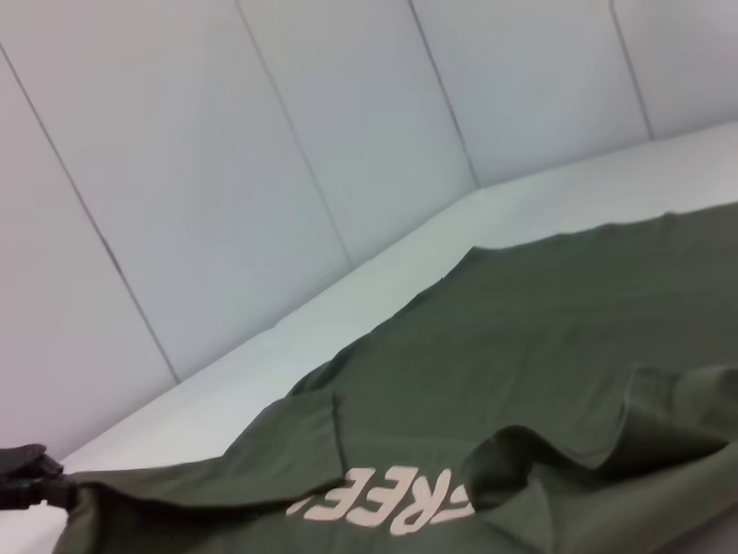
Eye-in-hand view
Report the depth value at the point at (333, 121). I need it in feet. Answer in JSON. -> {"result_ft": 4.1}
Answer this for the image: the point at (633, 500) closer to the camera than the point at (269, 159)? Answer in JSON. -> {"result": true}
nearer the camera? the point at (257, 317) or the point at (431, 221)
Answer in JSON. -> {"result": "point at (257, 317)"}
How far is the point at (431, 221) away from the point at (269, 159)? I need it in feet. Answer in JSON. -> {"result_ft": 1.2}
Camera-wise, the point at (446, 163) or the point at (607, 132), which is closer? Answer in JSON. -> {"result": "point at (607, 132)"}
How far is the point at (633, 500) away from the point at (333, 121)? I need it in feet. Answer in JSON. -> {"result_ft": 3.3}
